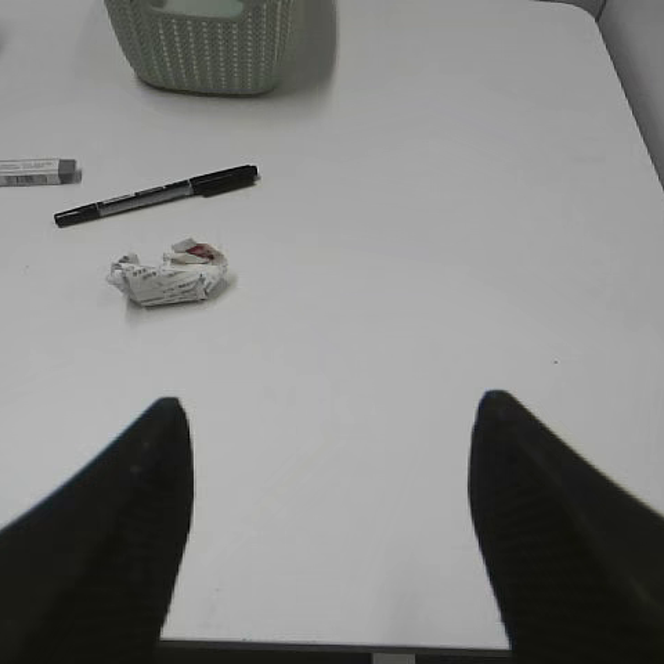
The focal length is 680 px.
In the image, the pen holder @ [212, 47] is, relative to the grey-and-white eraser @ [13, 172], on the right.
In image terms, the vertical direction the grey-and-white eraser @ [13, 172] must move to reach the pen holder @ [212, 47] is up.
